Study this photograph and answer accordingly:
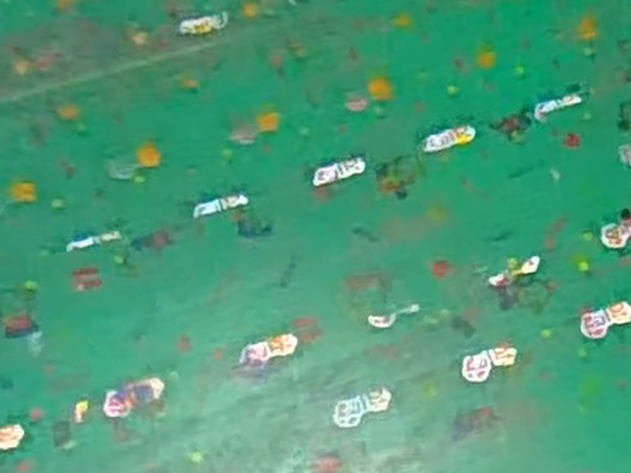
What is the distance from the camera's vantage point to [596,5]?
0.69 meters

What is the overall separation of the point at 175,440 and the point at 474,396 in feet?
0.54

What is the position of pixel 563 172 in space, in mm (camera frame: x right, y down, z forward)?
(159, -41, 632)

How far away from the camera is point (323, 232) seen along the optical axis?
2.045 feet

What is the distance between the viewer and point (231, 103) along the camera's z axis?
67.0cm

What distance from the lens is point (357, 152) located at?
2.138ft

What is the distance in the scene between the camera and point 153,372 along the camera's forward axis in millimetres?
588

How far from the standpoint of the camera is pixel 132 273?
621 mm

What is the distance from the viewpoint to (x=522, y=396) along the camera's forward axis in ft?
1.84

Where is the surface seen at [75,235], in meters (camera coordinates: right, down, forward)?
(-0.140, 0.000, 0.633)

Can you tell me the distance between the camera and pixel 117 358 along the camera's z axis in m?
0.59

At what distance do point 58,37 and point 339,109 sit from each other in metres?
0.20

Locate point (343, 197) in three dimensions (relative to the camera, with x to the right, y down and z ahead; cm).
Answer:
(2.0, -2.4, 63.5)

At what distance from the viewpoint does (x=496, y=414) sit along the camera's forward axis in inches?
21.94

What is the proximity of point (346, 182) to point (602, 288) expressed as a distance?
0.17m
